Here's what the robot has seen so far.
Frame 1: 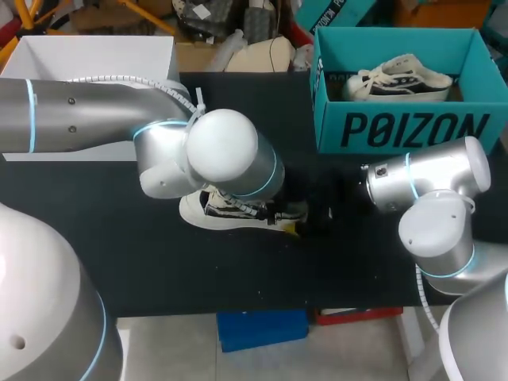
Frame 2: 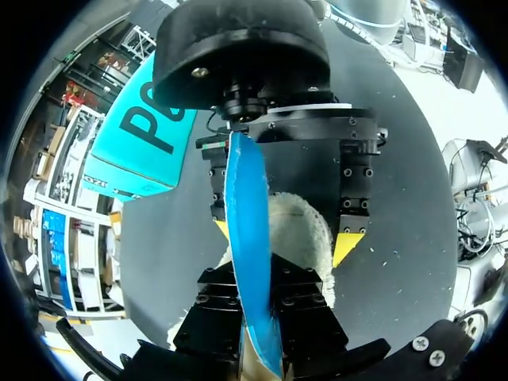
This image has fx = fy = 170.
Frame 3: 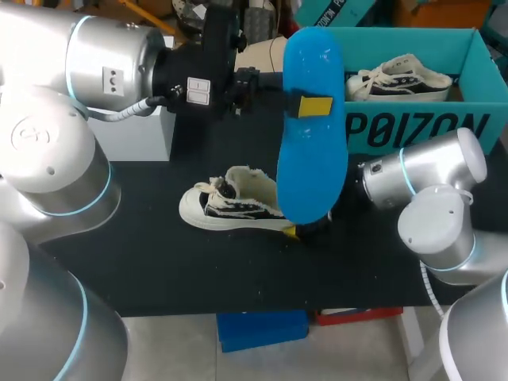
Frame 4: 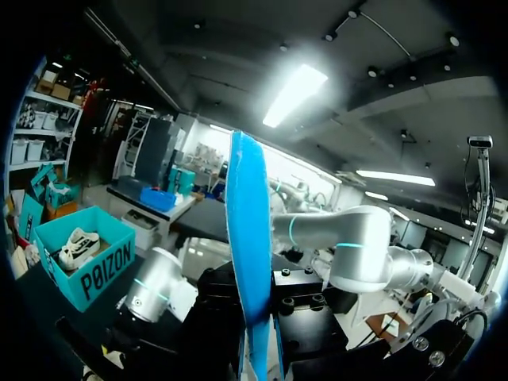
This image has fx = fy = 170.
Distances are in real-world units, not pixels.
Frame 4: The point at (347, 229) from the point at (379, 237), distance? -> ~73 millimeters
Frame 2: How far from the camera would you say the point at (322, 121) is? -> I'd estimate 79 millimeters.
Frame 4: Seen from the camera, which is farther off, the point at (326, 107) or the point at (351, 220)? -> That would be the point at (326, 107).
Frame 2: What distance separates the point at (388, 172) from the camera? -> It's about 123 millimeters away.
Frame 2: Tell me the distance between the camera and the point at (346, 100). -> It's 158 millimeters away.
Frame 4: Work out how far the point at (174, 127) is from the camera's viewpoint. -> The point at (174, 127) sits about 1591 millimeters away.
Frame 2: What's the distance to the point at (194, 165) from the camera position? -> 246 millimeters or so.
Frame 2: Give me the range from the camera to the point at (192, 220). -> The point at (192, 220) sits about 220 millimeters away.
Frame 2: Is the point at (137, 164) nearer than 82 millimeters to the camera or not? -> no
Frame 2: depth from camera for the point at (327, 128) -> 79 millimeters.
